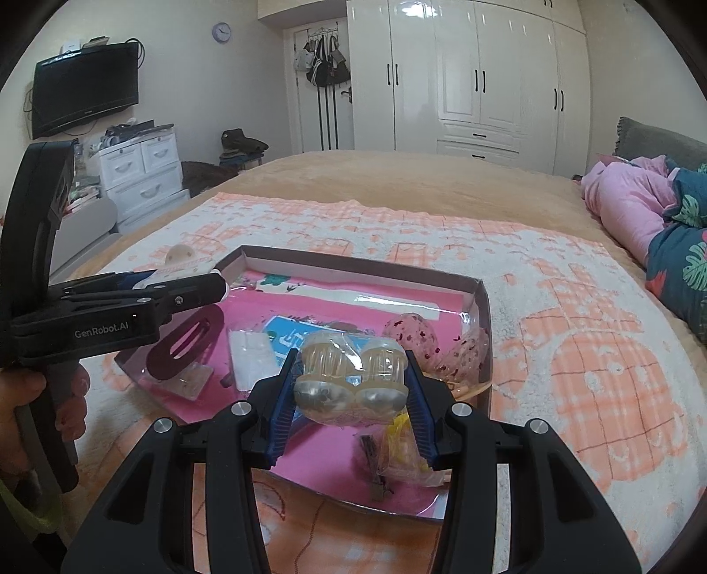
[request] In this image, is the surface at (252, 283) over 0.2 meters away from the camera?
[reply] yes
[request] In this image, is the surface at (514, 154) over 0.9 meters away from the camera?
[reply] yes
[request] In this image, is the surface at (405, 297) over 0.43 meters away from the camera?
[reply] no
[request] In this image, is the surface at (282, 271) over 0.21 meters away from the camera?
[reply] yes
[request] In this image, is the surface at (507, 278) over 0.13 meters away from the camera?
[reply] yes
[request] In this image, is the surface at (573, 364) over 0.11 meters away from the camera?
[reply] yes
